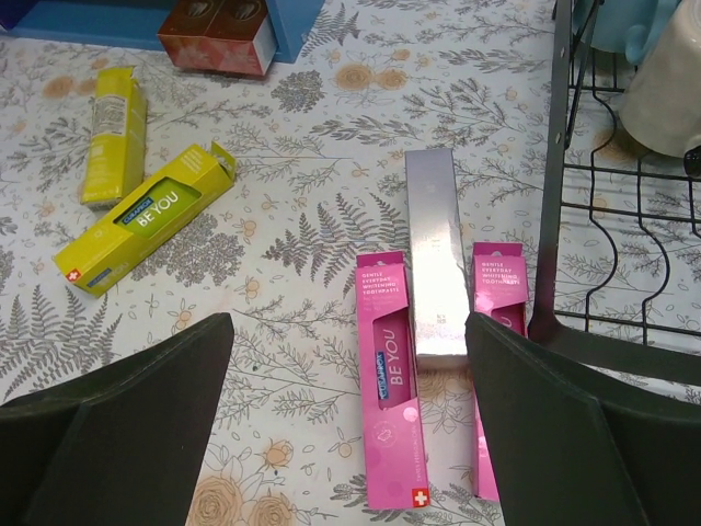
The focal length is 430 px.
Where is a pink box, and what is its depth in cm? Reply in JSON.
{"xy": [392, 433], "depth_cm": 26.5}
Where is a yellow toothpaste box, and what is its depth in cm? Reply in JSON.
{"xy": [169, 199], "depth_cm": 38.1}
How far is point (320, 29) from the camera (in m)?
0.495
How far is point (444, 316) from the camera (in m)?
0.283
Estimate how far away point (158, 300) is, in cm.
36.4
